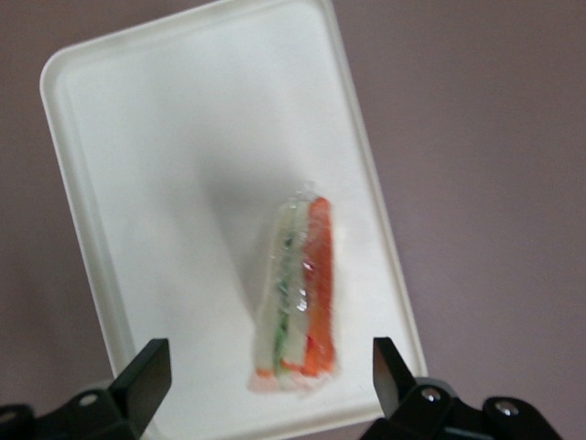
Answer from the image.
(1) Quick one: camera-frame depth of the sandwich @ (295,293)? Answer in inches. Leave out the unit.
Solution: 9.5
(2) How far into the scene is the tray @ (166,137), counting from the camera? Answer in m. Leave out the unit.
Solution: 0.316
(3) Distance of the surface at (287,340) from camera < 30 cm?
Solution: yes
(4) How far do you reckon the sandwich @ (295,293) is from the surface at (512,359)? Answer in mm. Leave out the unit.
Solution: 211
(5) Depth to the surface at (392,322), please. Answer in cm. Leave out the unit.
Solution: 30.7
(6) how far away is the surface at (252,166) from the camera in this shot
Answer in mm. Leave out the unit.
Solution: 312
